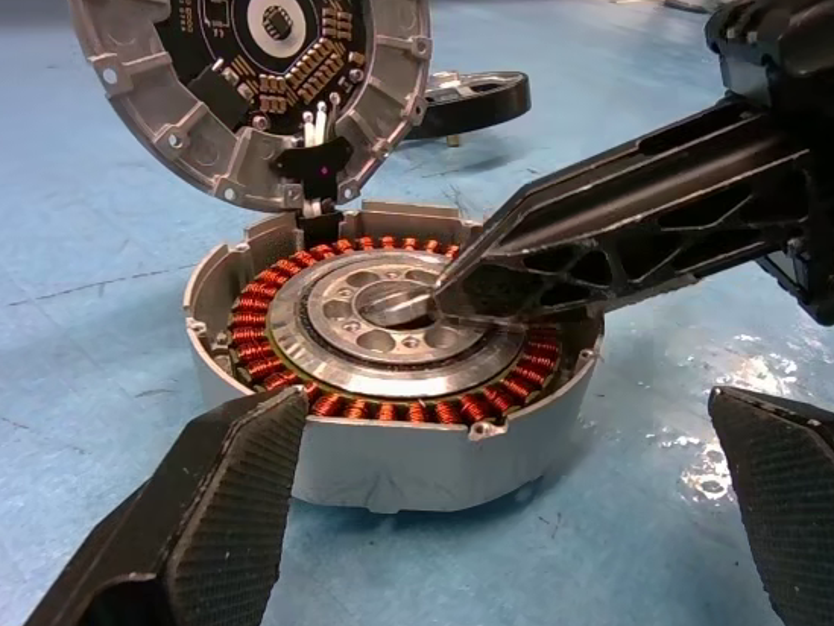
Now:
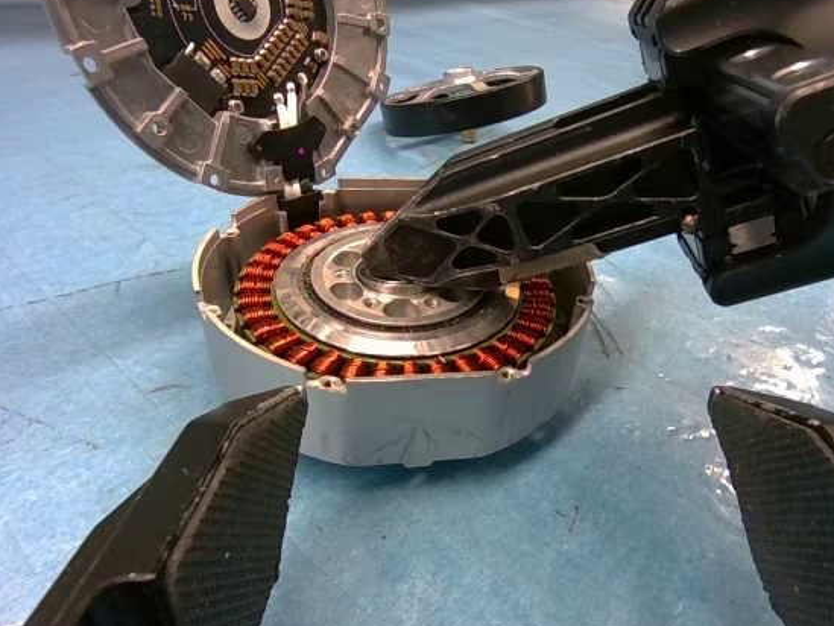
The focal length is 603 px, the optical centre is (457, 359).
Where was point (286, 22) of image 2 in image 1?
[322, 41]
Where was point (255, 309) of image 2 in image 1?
[247, 328]
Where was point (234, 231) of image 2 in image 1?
[244, 247]
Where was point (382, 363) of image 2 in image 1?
[359, 401]
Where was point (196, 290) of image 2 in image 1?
[187, 304]
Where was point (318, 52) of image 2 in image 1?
[353, 72]
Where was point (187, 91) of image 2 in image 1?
[210, 106]
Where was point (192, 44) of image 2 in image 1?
[220, 60]
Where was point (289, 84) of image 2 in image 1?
[320, 103]
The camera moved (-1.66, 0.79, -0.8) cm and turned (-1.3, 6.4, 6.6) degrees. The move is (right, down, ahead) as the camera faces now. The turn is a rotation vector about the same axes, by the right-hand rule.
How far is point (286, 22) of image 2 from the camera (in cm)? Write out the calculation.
Same point in image 1: (322, 41)
Lens distortion: small
Corrected for the turn = (322, 41) rotated by (1.3, -6.4, -6.6) degrees = (208, 34)
Parallax in x = 208 - 286 = -78 px
Pixels from centre = 208 - 457 = -249 px
Depth = (focal length × move right - pixels from centre × move ahead) / parallax = (603 × (-1.66) - (-249) × (-0.8)) / (-78) = (-1000.98 - 199.2) / (-78) = -1200.18 / (-78) = 15.4 cm
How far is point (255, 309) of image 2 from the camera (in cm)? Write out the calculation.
Same point in image 1: (247, 328)
Lens distortion: small
Corrected for the turn = (247, 328) rotated by (1.3, -6.4, -6.6) degrees = (165, 342)
Parallax in x = 165 - 255 = -90 px
Pixels from centre = 165 - 457 = -292 px
Depth = (focal length × move right - pixels from centre × move ahead) / parallax = (603 × (-1.66) - (-292) × (-0.8)) / (-90) = (-1000.98 - 233.6) / (-90) = -1234.58 / (-90) = 13.7 cm
